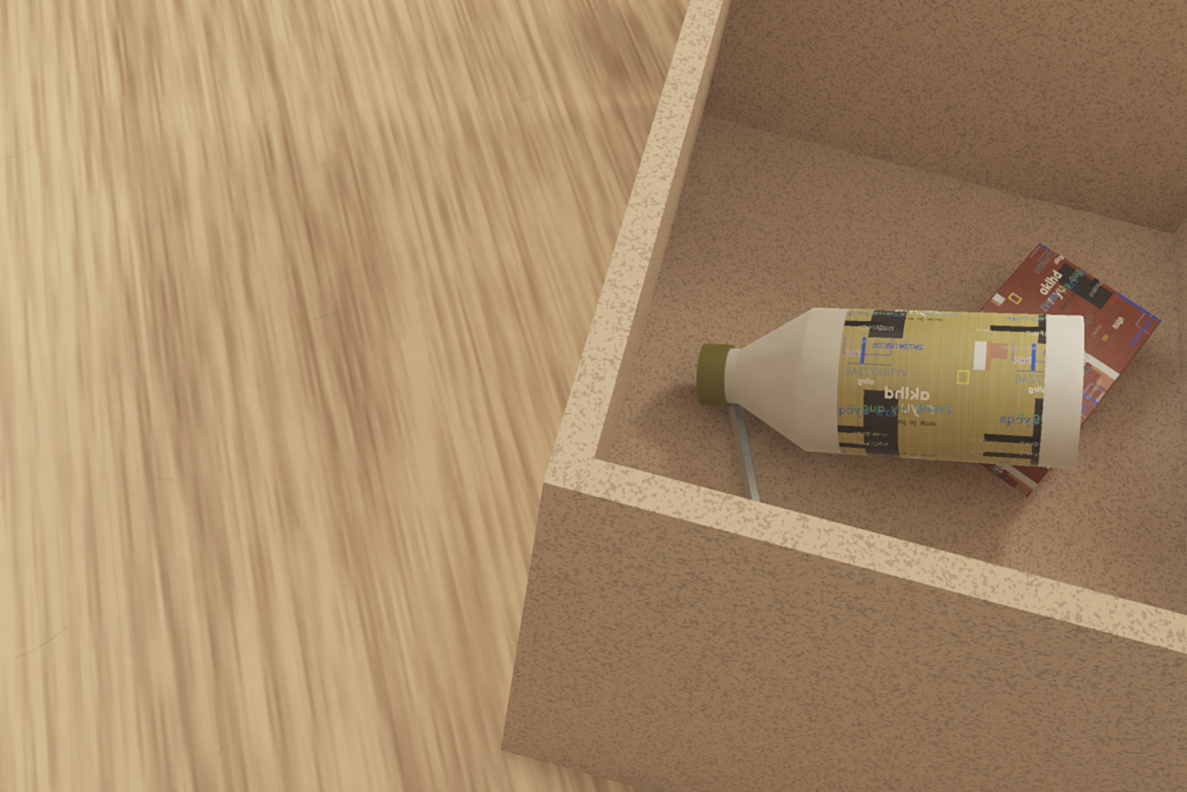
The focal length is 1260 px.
[INFO] 3D distance between the bottle near <912, 384> and point <668, 665>: 19.9 cm.
[INFO] the bottle near <912, 384> distance from lens: 54.4 cm.
[INFO] point <1109, 173> vs point <592, 754> nearer: Point <592, 754>.
[INFO] point <592, 754>–point <999, 110> distance: 41.1 cm.
[INFO] point <668, 665>-point <999, 110> closer to camera: Point <668, 665>.
[INFO] depth reading for point <1052, 350>: 53.1 cm.
[INFO] range to point <267, 198>: 66.3 cm.
[INFO] 3D dist point <1052, 350> to point <1109, 173>: 21.6 cm.
